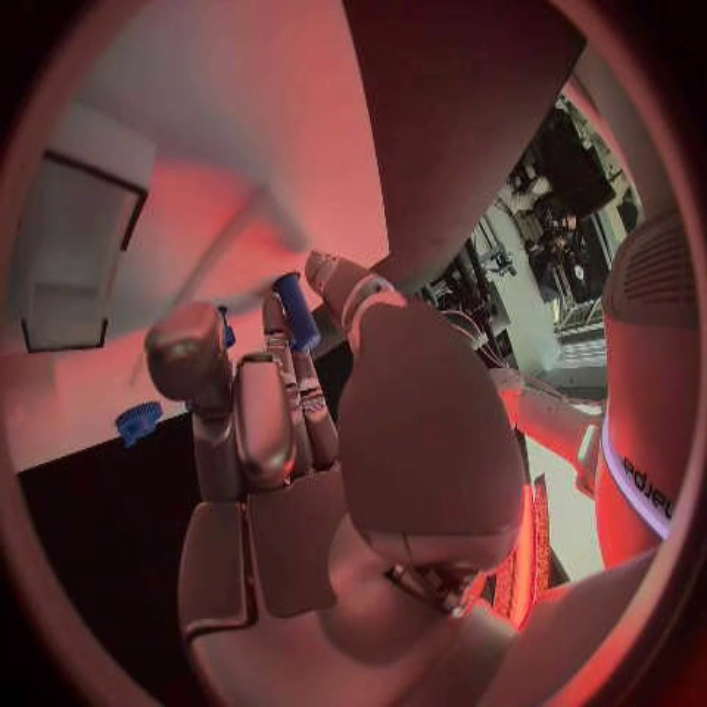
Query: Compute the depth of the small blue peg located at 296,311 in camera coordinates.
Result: Approximately 0.125 metres
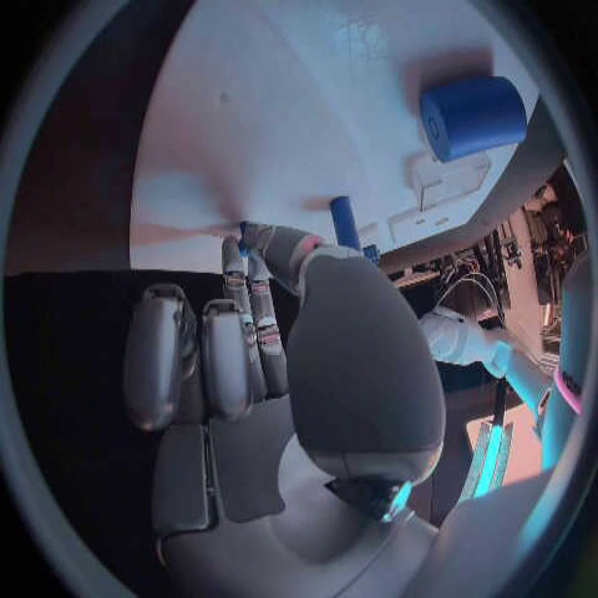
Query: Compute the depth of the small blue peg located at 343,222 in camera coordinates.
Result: Approximately 0.111 metres
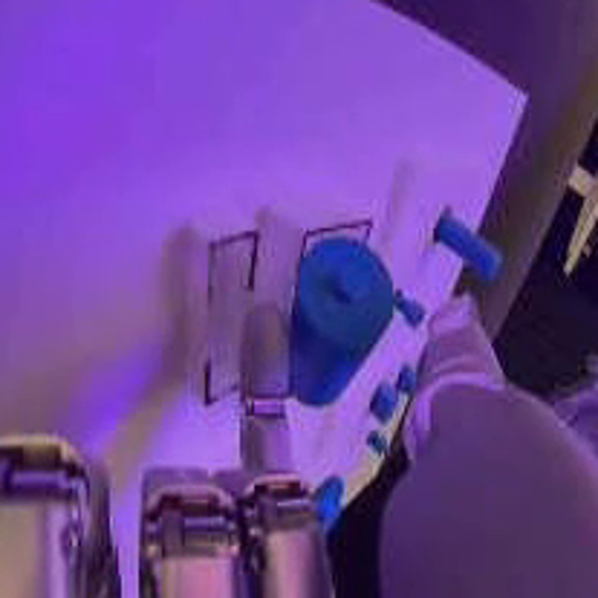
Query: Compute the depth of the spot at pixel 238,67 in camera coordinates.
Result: Approximately 0.113 metres
